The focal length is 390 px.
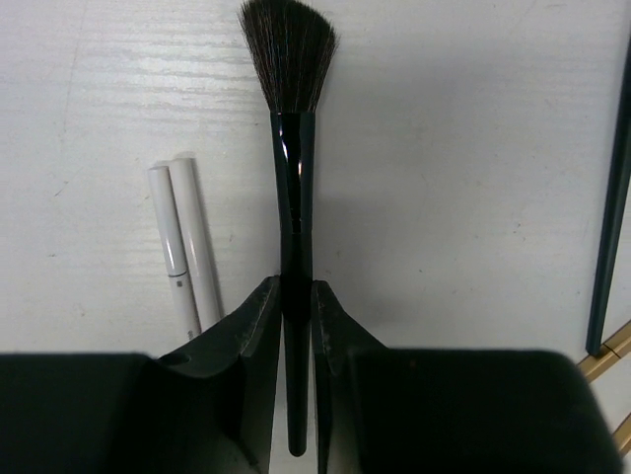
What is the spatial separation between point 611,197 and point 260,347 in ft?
0.481

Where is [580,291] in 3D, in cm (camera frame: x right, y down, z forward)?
(11.3, 2.0, 16.0)

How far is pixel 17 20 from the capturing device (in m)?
0.120

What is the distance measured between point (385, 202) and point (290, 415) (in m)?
0.092

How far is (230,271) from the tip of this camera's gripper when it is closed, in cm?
2.7

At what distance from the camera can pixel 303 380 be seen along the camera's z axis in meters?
0.147

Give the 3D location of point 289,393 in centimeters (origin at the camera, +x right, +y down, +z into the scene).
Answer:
(-0.9, 5.9, 15.1)

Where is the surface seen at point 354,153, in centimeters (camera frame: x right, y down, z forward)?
(1.6, -3.2, 13.8)

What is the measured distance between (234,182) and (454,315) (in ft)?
0.342

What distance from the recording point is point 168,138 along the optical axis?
133 mm

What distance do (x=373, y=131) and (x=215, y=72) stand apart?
0.057m

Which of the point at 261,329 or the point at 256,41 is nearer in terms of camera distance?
the point at 261,329

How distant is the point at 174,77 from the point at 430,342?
14.2cm

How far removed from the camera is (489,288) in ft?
0.517

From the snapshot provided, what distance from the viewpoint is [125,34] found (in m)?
0.123

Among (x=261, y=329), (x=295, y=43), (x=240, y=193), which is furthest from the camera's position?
(x=240, y=193)

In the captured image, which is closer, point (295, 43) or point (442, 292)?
point (295, 43)

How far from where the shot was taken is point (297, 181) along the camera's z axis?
5.01 inches

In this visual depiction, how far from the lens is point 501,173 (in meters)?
0.143

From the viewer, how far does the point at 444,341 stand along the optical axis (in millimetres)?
165

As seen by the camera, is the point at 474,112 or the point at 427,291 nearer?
the point at 474,112

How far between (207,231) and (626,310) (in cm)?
17.8

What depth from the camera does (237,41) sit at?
0.410 feet

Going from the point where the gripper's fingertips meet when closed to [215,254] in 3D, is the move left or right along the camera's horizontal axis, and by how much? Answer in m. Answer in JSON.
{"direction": "left", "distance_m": 0.031}

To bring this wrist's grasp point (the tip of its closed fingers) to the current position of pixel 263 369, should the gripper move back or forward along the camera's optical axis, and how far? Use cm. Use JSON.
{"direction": "back", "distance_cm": 5.2}

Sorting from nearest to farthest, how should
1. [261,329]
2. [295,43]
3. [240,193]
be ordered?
[261,329]
[295,43]
[240,193]

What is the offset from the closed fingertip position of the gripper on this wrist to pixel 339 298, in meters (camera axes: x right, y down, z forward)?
(0.017, 0.005, 0.007)
